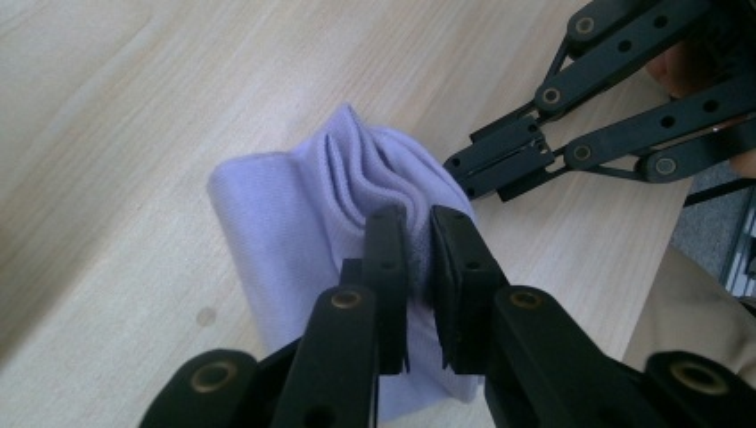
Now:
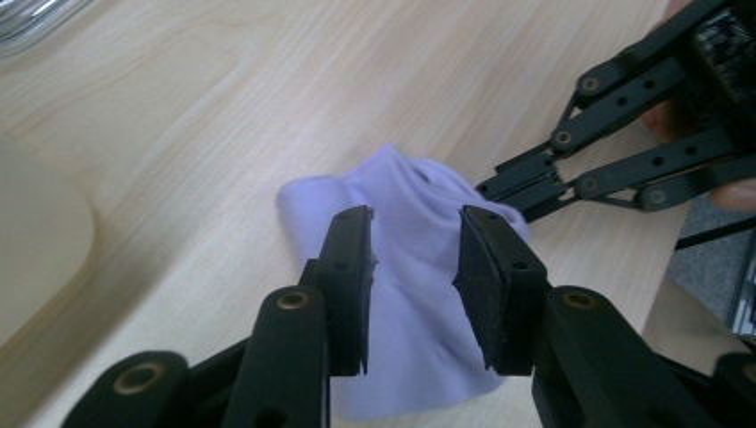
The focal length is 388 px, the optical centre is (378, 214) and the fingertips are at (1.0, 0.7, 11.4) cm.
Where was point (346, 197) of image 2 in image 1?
[298, 177]
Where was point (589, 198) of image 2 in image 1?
[581, 169]
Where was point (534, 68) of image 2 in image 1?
[519, 10]
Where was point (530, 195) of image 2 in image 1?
[511, 167]
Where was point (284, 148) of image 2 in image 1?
[216, 121]
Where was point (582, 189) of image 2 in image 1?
[573, 159]
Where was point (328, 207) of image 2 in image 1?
[276, 191]
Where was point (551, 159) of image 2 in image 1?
[537, 123]
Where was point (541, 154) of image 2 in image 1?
[524, 117]
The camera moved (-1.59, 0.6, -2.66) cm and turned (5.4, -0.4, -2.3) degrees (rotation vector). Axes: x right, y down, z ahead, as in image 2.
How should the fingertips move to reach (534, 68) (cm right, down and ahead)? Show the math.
Match in image 1: (519, 10)
Lens distortion: small
With the camera's turn undone = (519, 10) rotated by (-5.4, 0.4, 2.3) degrees = (523, 60)
Shift in x = 523 - 534 = -11 px
Pixels from centre = 523 - 378 = 145 px
Depth = (focal length · move right - pixels from centre · move ahead) / shift = (388 · (-1.59) - 145 · (-2.66)) / (-11) = (-616.92 - (-385.7)) / (-11) = -231.22 / (-11) = 21.0 cm
Right of the camera = (x - centre x) · depth / focal length = (534 - 378) · 21.0 / 388 = 8.4 cm
Down from the camera = (y - centre y) · depth / focal length = (68 - 214) · 21.0 / 388 = -7.9 cm
Offset = (right, down, depth) - fingertips = (8.4, -7.9, 21.0) - (1.0, 0.7, 11.4) = (7.4, -8.6, 9.6) cm
Between the fingers? no
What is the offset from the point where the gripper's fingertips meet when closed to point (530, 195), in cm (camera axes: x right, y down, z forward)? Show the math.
Match in image 1: (511, 167)
Lens distortion: small
With the camera's turn undone = (511, 167) rotated by (-5.4, 0.4, 2.3) degrees = (514, 209)
Shift in x = 514 - 530 = -16 px
Pixels from centre = 514 - 378 = 136 px
Depth = (focal length · move right - pixels from centre · move ahead) / shift = (388 · (-1.59) - 136 · (-2.66)) / (-16) = (-616.92 - (-361.76)) / (-16) = -255.16 / (-16) = 15.9 cm
Right of the camera = (x - centre x) · depth / focal length = (530 - 378) · 15.9 / 388 = 6.2 cm
Down from the camera = (y - centre y) · depth / focal length = (195 - 214) · 15.9 / 388 = -0.8 cm
Offset = (right, down, depth) - fingertips = (6.2, -0.8, 15.9) - (1.0, 0.7, 11.4) = (5.2, -1.5, 4.5) cm
Between the fingers? no
